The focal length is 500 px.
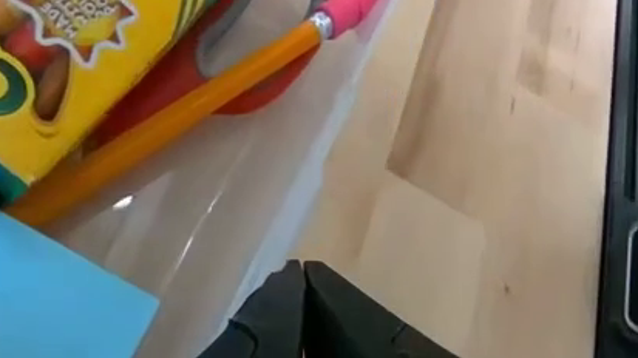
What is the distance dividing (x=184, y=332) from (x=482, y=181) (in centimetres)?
11.8

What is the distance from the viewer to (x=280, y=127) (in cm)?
15.5

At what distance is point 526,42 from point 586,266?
0.098 metres

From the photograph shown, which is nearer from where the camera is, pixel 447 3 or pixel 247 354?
pixel 247 354

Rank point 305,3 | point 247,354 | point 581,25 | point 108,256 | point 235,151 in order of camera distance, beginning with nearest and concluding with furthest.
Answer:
point 247,354
point 108,256
point 235,151
point 305,3
point 581,25

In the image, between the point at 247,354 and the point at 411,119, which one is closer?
the point at 247,354

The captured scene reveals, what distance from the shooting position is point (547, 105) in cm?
21.8

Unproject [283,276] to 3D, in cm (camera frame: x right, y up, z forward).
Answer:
(-0.7, -1.9, 9.4)

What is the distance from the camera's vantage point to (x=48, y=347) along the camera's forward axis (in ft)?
0.310

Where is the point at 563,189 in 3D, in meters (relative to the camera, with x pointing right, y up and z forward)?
(0.093, -0.004, 0.203)

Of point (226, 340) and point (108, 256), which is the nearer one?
point (226, 340)

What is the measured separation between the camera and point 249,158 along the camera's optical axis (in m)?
0.146

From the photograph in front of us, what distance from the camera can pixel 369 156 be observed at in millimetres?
167

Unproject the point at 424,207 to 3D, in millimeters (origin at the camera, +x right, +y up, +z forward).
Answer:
(34, -10, 169)

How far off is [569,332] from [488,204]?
0.050 meters

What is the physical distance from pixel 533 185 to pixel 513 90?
42 mm

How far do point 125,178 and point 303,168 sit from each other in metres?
0.053

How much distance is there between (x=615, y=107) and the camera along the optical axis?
0.239 m

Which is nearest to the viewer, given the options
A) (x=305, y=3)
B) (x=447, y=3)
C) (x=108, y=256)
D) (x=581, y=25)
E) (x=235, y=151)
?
(x=108, y=256)

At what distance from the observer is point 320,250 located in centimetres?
14.6

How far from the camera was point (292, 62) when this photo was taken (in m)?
0.144

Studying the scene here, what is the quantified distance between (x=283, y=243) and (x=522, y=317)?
87mm

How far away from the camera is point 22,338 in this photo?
0.305 ft
